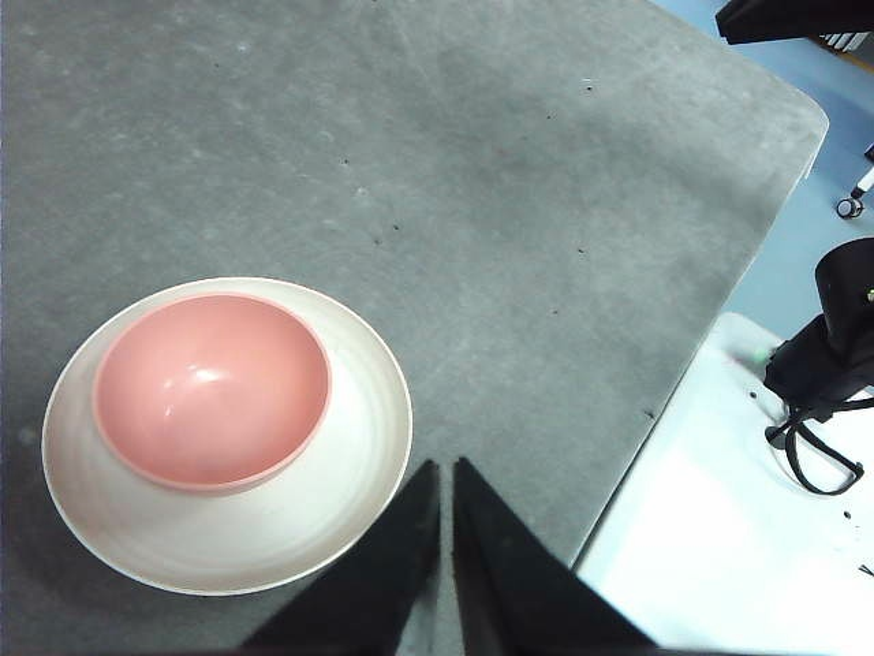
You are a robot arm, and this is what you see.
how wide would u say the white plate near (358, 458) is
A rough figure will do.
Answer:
The white plate near (358, 458): about 0.20 m.
